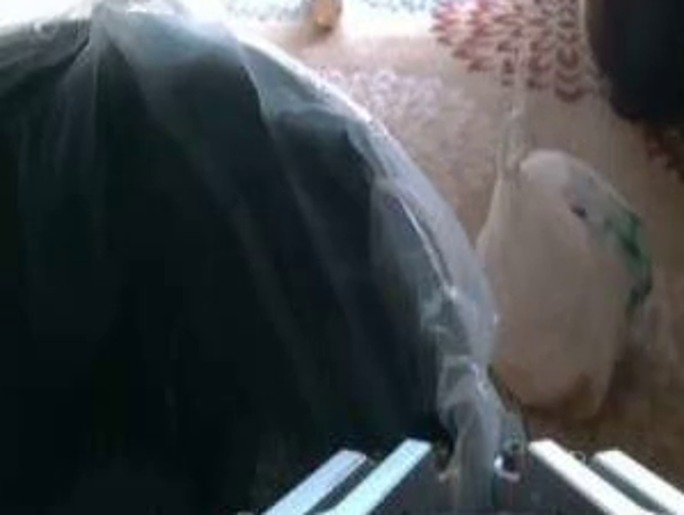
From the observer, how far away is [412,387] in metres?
0.199

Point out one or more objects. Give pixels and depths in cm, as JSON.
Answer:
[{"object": "liner", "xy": [147, 62], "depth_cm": 21.2}]

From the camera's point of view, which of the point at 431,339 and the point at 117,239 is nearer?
the point at 431,339

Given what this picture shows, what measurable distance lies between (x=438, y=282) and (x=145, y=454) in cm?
10.4

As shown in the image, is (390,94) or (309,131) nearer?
(309,131)

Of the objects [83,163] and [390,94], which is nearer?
[83,163]

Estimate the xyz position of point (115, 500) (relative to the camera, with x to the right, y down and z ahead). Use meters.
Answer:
(-0.069, 0.056, 0.244)

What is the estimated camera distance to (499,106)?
1.226 m

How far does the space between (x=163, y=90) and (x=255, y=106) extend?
26 millimetres

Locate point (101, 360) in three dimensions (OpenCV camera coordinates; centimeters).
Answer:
(-7.0, 2.2, 23.1)

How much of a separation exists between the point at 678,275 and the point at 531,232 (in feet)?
0.883

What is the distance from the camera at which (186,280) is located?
8.73 inches

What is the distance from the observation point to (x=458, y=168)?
1105mm

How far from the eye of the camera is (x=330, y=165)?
207 mm

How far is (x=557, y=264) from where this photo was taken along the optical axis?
729 mm

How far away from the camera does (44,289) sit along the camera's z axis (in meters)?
0.224

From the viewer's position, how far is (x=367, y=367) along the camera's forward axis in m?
0.209

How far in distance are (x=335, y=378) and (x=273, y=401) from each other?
2.0 cm
